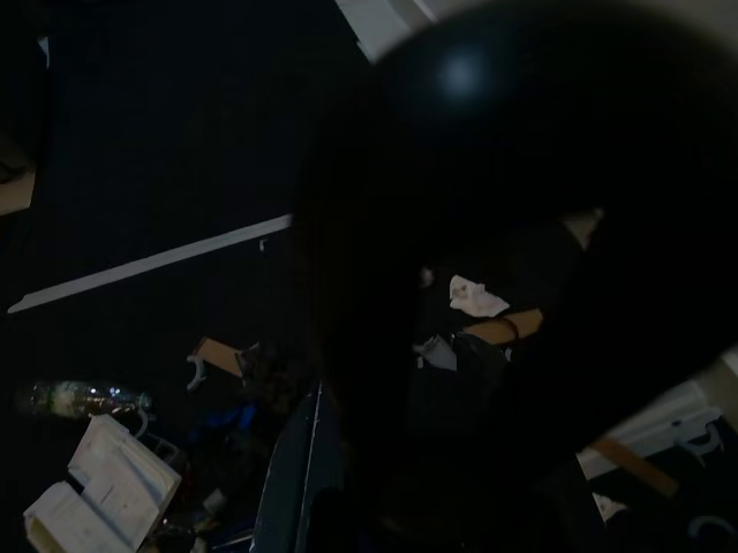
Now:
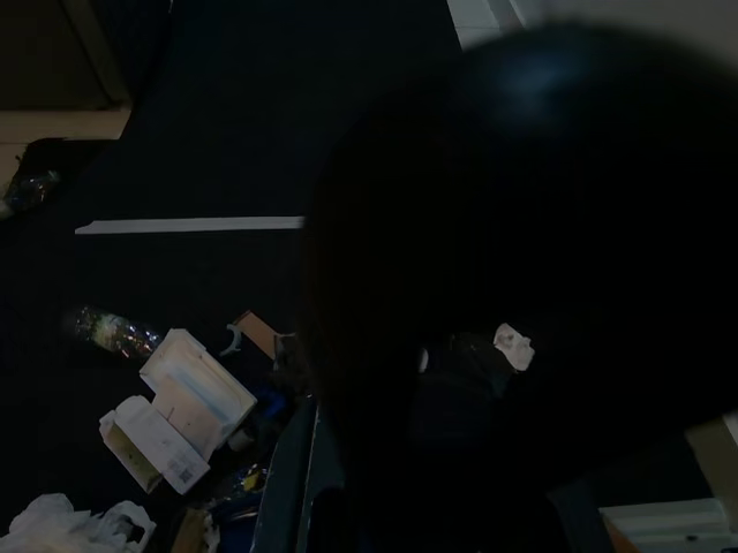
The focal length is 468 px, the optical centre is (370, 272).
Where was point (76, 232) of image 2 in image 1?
[9, 311]
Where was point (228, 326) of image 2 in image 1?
[189, 358]
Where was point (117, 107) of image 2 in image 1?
[19, 175]
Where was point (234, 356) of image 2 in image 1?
[201, 386]
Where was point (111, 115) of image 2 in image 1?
[16, 185]
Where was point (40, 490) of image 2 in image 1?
out of view
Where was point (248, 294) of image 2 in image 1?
[200, 321]
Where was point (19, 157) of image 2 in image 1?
out of view
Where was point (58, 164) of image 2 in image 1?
out of view
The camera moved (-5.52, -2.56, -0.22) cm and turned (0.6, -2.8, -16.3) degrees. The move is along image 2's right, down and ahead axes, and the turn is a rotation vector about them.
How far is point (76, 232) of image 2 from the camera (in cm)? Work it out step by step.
In image 1: (9, 311)
Lens distortion: small
Corrected for the turn = (9, 311) rotated by (-0.6, 2.8, 16.3) degrees = (47, 218)
Parallax in x = 47 - 76 = -29 px
Pixels from centre = 47 - 370 = -323 px
Depth = (focal length * move right - pixels from centre * move ahead) / parallax = (468 * (-5.52) - (-323) * (-0.22)) / (-29) = (-2583.36 - 71.06) / (-29) = -2654.42 / (-29) = 91.5 cm
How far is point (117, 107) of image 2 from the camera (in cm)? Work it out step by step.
In image 1: (19, 175)
Lens distortion: small
Corrected for the turn = (19, 175) rotated by (-0.6, 2.8, 16.3) degrees = (93, 95)
Parallax in x = 93 - 117 = -24 px
Pixels from centre = 93 - 370 = -277 px
Depth = (focal length * move right - pixels from centre * move ahead) / parallax = (468 * (-5.52) - (-277) * (-0.22)) / (-24) = (-2583.36 - 60.94) / (-24) = -2644.3 / (-24) = 110.2 cm
